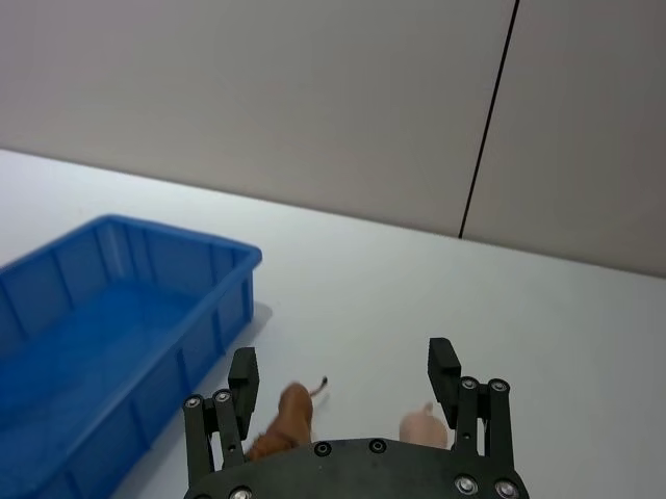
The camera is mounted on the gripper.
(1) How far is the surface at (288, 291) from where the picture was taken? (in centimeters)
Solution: 43.4 centimetres
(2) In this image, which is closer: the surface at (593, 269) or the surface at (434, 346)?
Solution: The surface at (434, 346)
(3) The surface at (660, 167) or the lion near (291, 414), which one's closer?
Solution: The lion near (291, 414)
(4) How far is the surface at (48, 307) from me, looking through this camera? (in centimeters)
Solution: 35.7 centimetres
